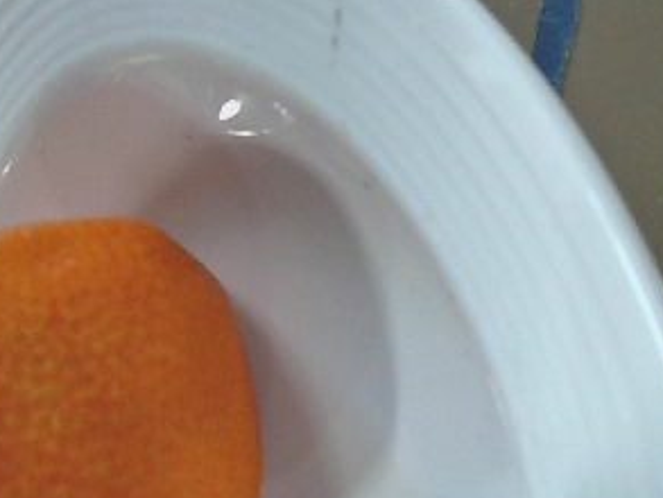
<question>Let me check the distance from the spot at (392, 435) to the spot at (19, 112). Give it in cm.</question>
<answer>The estimated distance from the spot at (19, 112) to the spot at (392, 435) is 9.2 cm.</answer>
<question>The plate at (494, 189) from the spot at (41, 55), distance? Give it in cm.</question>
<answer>The distance of the plate at (494, 189) from the spot at (41, 55) is about 10.1 cm.</answer>
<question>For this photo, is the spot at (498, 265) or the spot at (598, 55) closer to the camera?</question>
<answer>Of the spot at (498, 265) and the spot at (598, 55), the shallower in depth is the spot at (498, 265).</answer>
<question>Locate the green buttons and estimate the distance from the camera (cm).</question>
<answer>I'd need a view that shows the green buttons, and this one doesn't.</answer>
